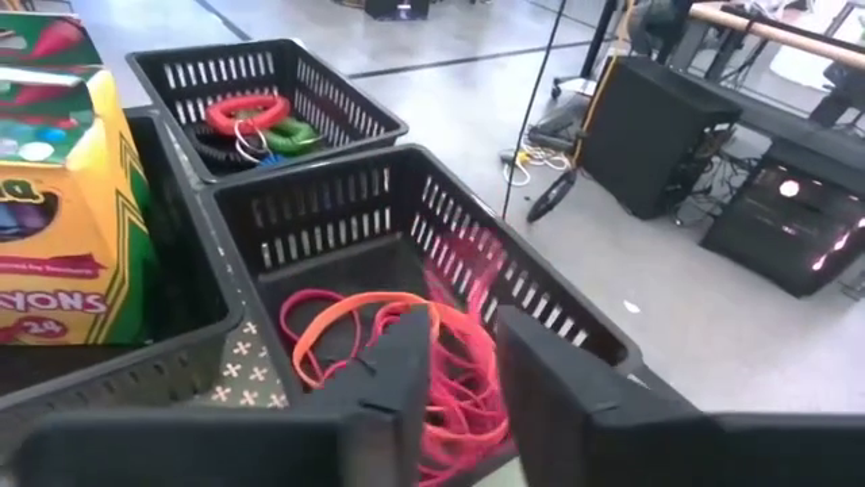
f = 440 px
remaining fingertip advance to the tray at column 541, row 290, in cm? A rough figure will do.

7

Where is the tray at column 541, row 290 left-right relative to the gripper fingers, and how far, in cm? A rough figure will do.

right: 4

